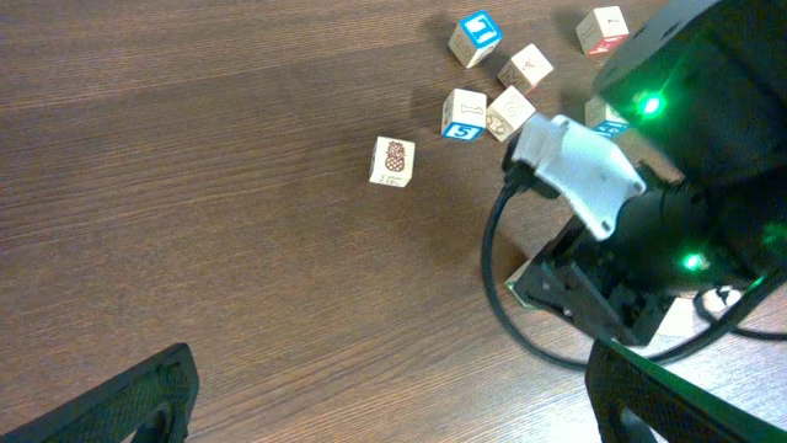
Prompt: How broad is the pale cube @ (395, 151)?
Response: 3.1 centimeters

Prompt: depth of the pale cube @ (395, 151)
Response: 31.3 centimeters

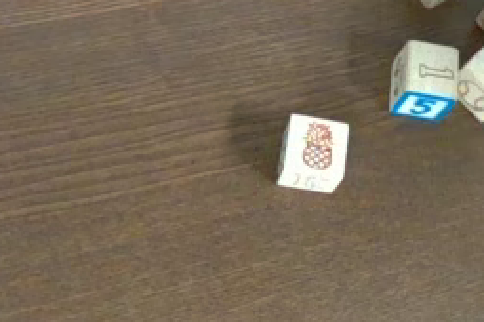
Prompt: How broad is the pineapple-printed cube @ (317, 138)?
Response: 3.2 centimeters

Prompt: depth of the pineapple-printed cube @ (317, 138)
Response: 31.2 centimeters

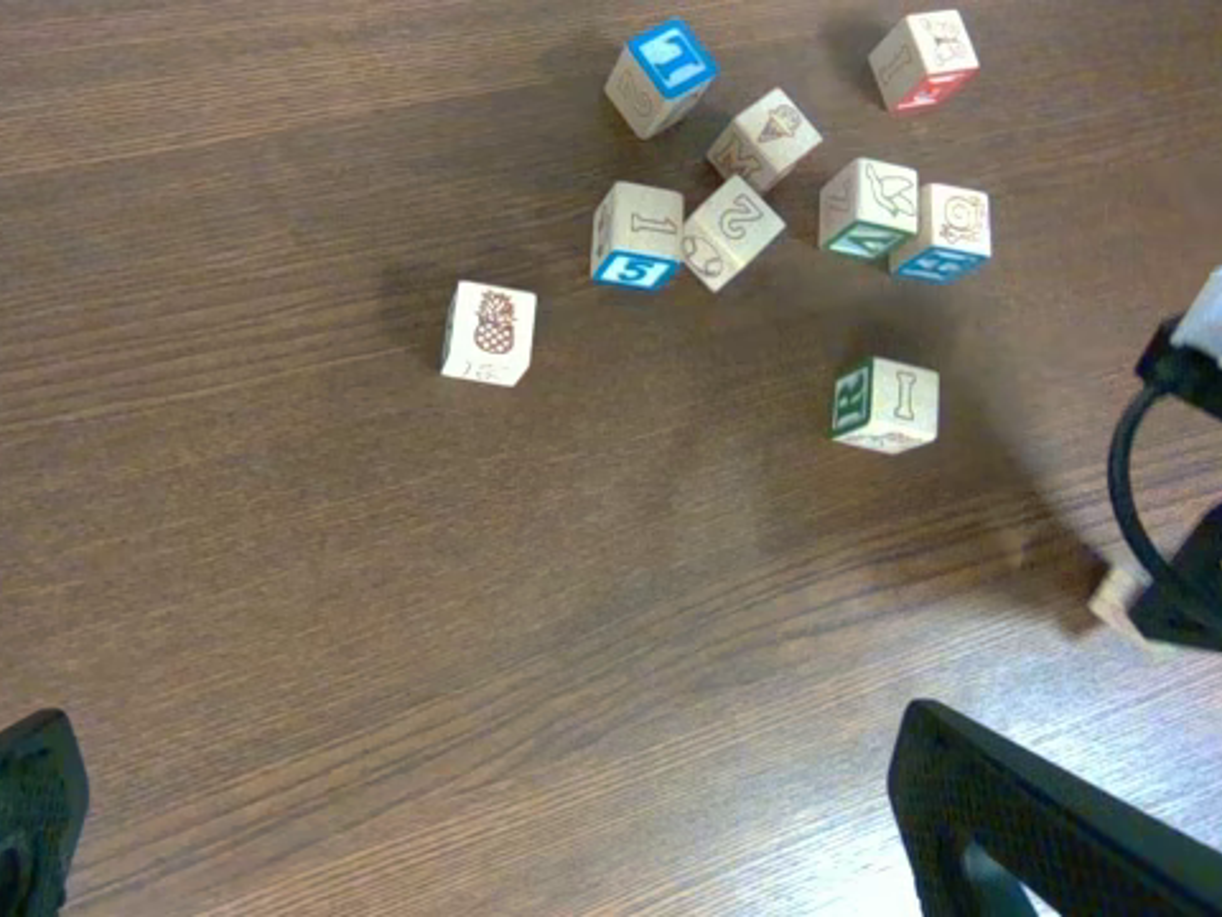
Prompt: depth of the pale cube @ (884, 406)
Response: 33.6 centimeters

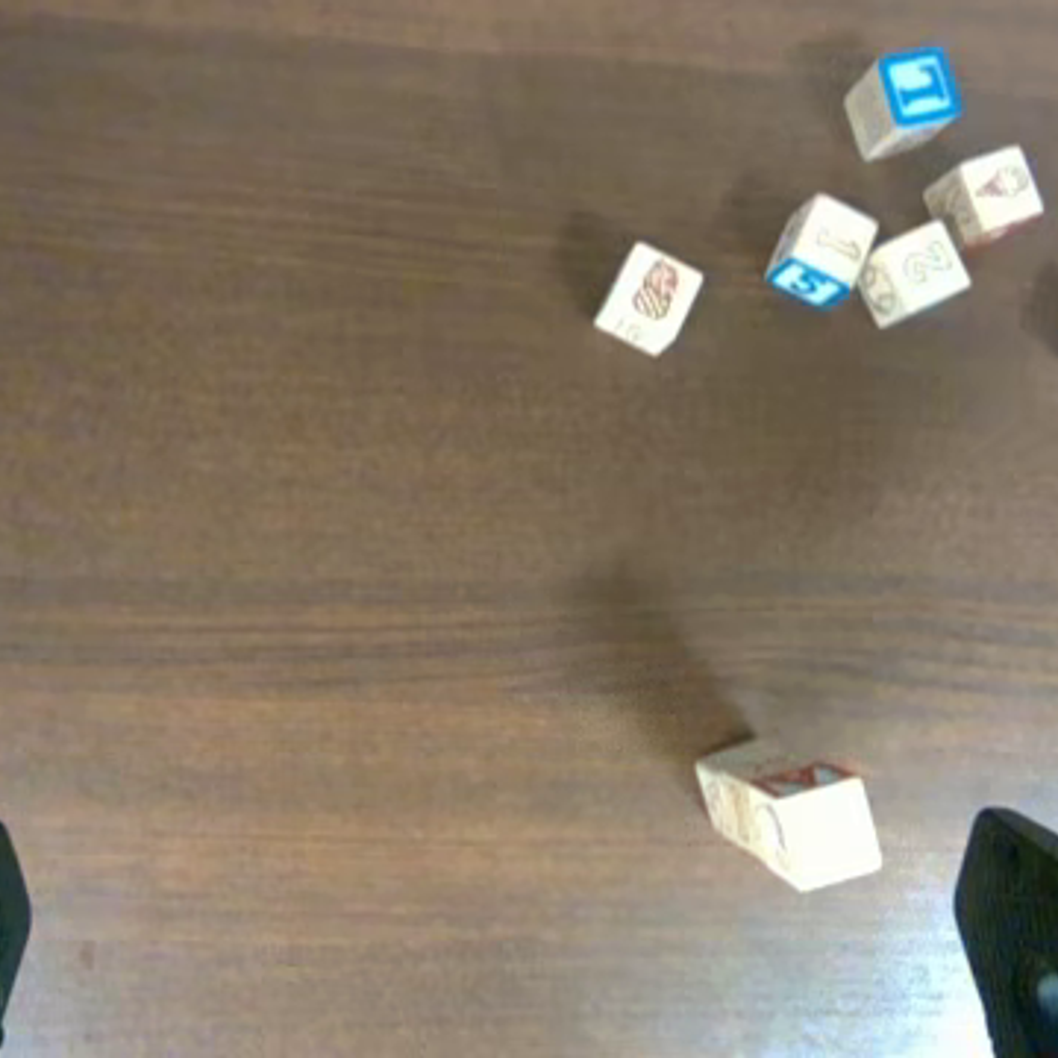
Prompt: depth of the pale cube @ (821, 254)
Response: 38.8 centimeters

